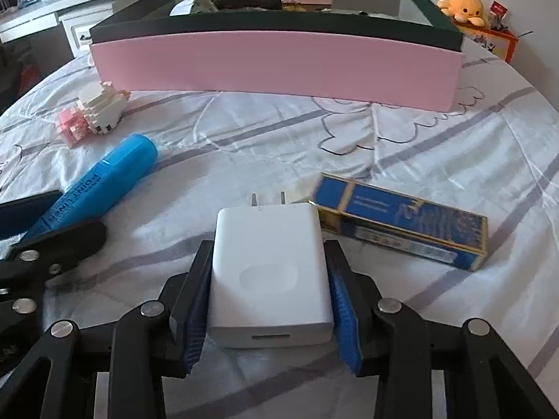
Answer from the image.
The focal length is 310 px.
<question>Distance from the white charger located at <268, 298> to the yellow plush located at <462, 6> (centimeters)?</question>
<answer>around 120.2 centimetres</answer>
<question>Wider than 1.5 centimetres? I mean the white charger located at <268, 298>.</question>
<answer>yes</answer>
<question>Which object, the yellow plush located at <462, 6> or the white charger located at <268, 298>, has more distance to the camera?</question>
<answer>the yellow plush</answer>
